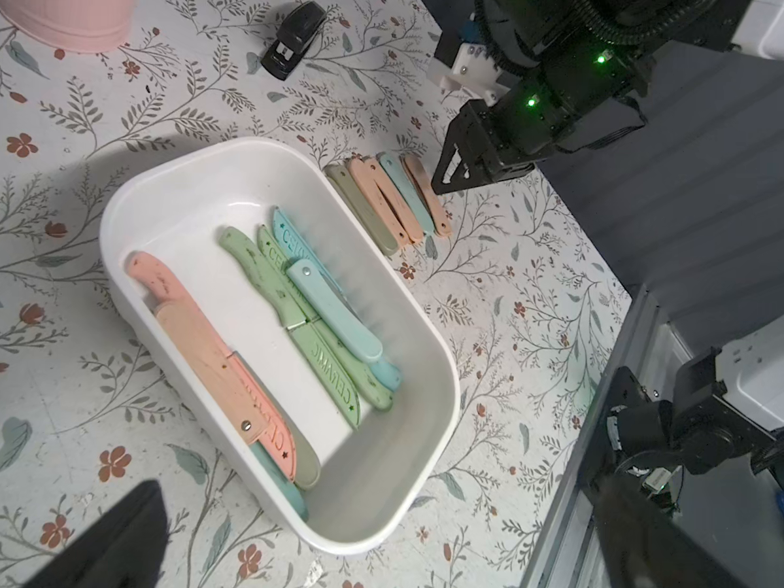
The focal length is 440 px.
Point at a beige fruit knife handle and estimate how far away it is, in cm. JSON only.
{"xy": [412, 163], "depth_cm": 50.8}
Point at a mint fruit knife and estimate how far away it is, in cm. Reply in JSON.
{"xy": [264, 277], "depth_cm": 33.5}
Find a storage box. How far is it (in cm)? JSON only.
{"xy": [168, 214], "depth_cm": 30.7}
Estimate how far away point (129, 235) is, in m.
0.28
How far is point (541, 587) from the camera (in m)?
0.37
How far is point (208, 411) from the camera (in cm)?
22.6
